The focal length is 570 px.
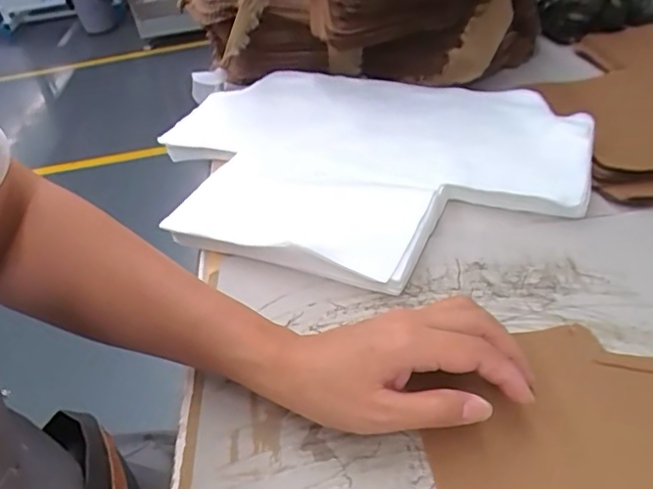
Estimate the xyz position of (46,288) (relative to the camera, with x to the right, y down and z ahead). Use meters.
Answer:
(-0.171, 0.027, 0.345)

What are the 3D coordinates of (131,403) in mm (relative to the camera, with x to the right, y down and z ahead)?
(-198, 162, 576)

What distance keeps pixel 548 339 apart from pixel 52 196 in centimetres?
32.8

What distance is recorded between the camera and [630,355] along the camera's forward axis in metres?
0.351

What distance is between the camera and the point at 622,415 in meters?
0.321

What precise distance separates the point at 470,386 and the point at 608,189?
255mm

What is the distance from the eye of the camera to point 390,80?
0.637 meters

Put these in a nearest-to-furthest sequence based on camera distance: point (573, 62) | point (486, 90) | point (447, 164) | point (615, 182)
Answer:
point (615, 182) → point (447, 164) → point (486, 90) → point (573, 62)

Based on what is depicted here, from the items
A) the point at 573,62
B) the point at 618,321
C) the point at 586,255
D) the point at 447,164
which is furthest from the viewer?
the point at 573,62

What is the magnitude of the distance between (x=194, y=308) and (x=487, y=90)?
412mm

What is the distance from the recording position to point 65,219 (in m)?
0.347

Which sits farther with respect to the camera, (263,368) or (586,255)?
(586,255)

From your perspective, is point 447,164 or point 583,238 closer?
point 583,238

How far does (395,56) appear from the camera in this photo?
2.136ft

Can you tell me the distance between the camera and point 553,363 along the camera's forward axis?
0.354 m

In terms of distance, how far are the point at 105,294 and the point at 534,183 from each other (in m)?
0.329

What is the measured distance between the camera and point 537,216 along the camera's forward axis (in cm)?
46.2

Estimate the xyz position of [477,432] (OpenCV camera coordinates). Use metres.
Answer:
(0.084, 0.105, 0.314)

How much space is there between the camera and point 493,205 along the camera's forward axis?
475 mm

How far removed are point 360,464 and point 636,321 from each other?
8.04 inches

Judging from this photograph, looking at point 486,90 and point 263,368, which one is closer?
point 263,368

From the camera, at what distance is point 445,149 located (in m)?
0.533

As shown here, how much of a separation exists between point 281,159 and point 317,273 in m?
0.185
